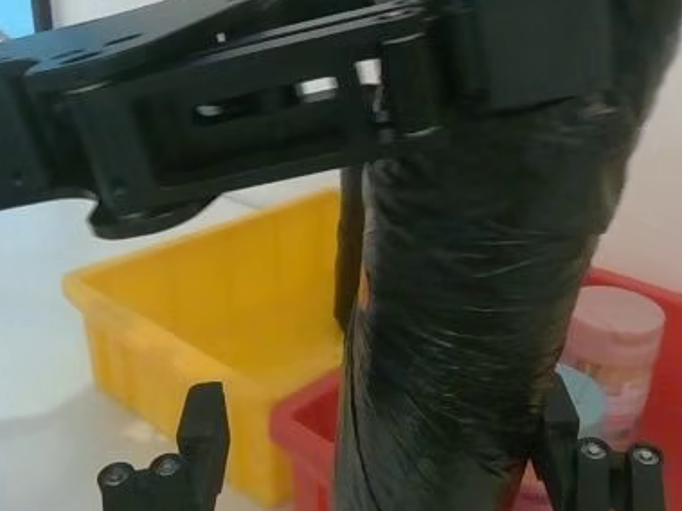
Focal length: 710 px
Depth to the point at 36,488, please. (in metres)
0.345 m, roughly.

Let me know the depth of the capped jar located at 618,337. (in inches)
It's about 13.1 in away.

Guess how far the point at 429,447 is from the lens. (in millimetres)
It's about 147 mm away.

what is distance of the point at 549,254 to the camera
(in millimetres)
About 121 mm.

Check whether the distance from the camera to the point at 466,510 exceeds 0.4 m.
Nope.

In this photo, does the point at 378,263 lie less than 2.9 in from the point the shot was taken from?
Nope.

